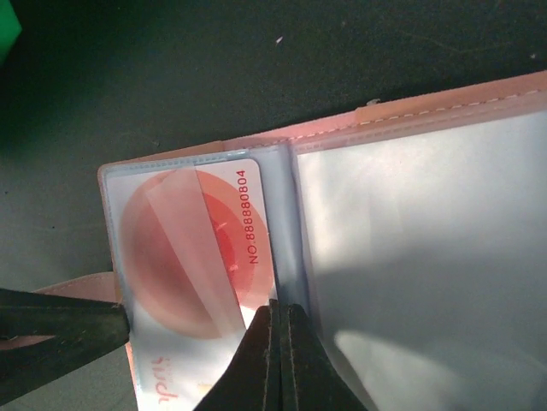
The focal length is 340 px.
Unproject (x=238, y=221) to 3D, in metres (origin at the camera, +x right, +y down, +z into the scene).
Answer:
(-0.009, 0.004, 0.094)

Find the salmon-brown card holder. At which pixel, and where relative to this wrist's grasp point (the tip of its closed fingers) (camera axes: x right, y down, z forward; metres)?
(444,98), offset (0.035, -0.057, -0.023)

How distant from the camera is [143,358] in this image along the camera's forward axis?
0.114 meters

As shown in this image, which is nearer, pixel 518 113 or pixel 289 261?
pixel 518 113

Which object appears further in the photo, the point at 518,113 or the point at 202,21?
the point at 202,21

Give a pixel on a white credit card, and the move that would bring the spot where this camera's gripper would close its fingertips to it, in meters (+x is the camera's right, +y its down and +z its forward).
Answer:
(191, 257), offset (-0.026, -0.018, 0.006)

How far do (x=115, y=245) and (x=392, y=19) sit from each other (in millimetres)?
105

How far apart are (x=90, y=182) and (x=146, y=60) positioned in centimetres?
5.7

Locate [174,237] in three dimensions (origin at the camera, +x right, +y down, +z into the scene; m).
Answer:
(-0.029, 0.009, 0.103)

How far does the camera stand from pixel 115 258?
11.4cm

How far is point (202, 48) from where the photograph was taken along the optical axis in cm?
10.4

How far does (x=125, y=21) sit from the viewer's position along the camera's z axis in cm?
11.9

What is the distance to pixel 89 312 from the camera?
104 mm

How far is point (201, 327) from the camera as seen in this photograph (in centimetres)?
10.4

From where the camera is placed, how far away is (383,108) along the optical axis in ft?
0.254

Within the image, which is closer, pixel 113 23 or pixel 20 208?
pixel 113 23

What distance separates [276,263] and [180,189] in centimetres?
3.6

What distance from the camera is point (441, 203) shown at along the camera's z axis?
0.235 ft
